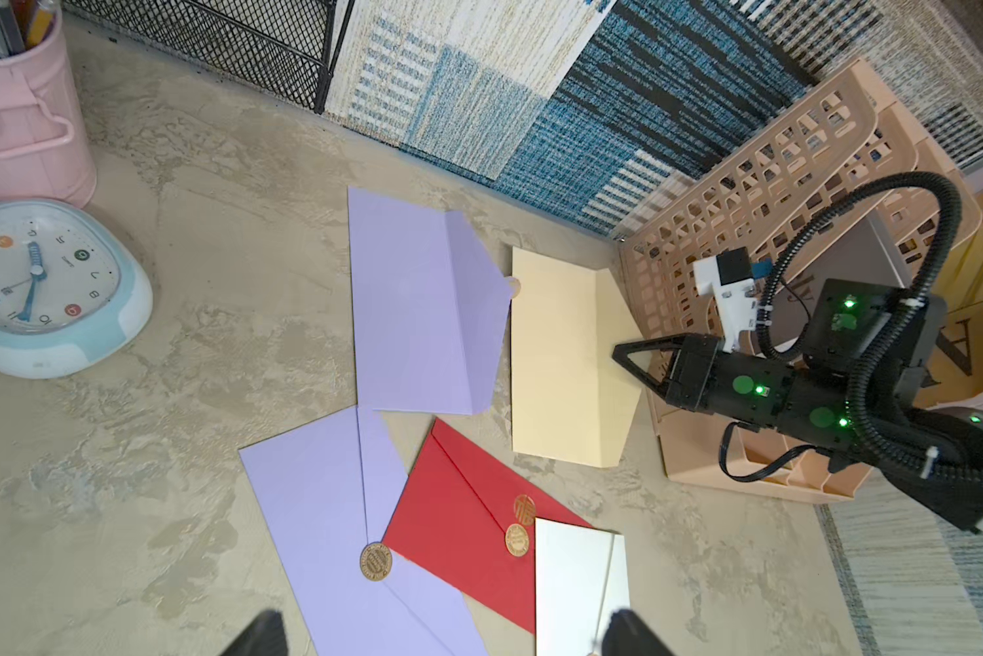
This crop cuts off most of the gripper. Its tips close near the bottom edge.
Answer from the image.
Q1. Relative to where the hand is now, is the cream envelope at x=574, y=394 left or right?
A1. Right

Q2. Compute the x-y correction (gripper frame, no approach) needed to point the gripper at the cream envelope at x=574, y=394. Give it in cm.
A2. Right 13.4cm, then down 14.0cm

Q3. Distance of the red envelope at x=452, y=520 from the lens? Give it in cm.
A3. Approximately 35.8cm

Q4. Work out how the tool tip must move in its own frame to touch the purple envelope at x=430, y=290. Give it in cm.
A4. Left 2.1cm, then down 3.3cm, then forward 36.2cm

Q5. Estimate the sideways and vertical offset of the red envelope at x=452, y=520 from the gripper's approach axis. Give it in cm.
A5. Right 0.1cm, then down 16.8cm

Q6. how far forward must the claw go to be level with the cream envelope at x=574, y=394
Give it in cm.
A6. Approximately 35.8cm

